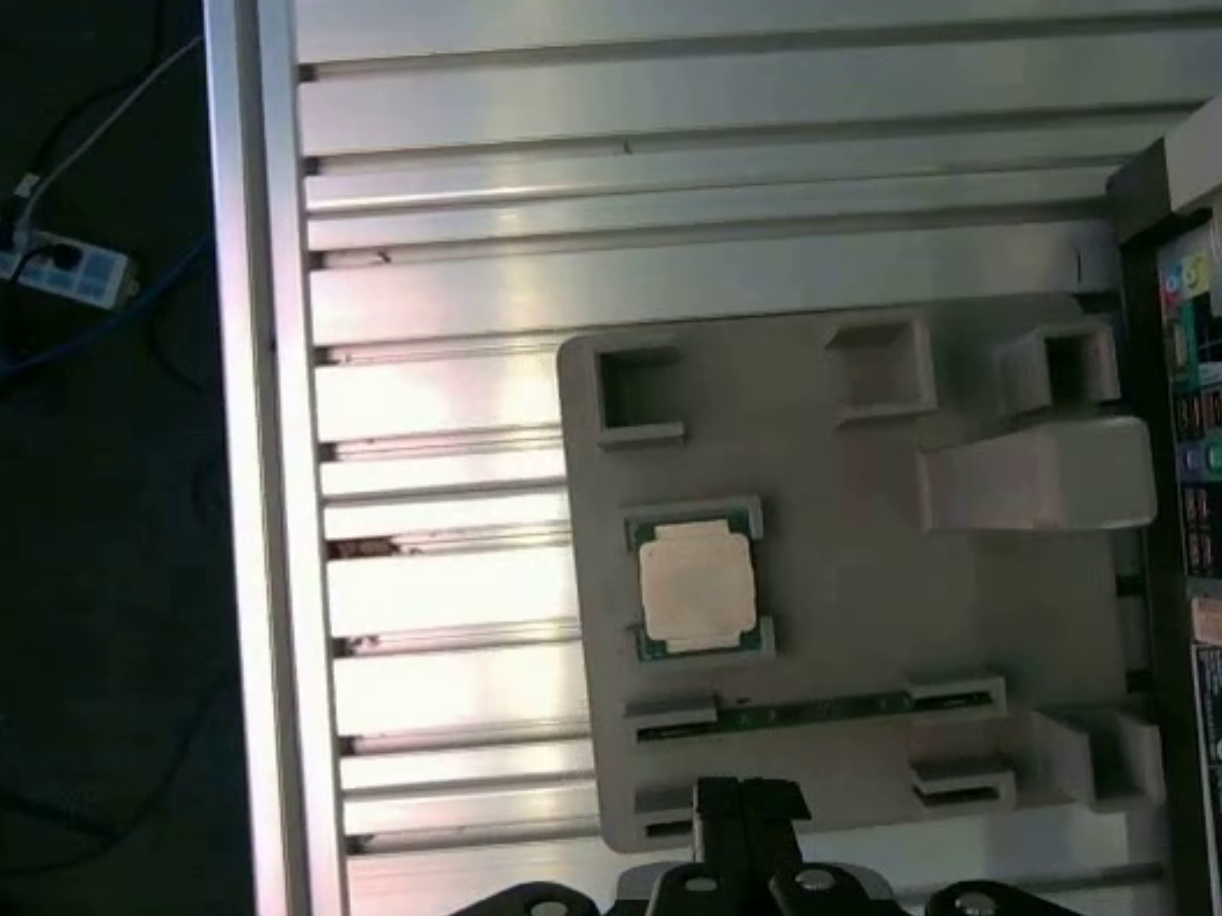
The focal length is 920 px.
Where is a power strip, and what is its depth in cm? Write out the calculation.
Location: (98, 281)
Edge pixels: (32, 289), (48, 233)
Span in the image = √((48 − 32)² + (289 − 233)²) = 58 px
Physical span ≈ 7.4 cm
Depth = focal length × physical span ÷ span in the image = 920 × 7.4 ÷ 58 = 117.4 cm
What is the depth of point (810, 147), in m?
0.384
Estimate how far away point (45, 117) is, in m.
1.191
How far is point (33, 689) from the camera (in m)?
1.156
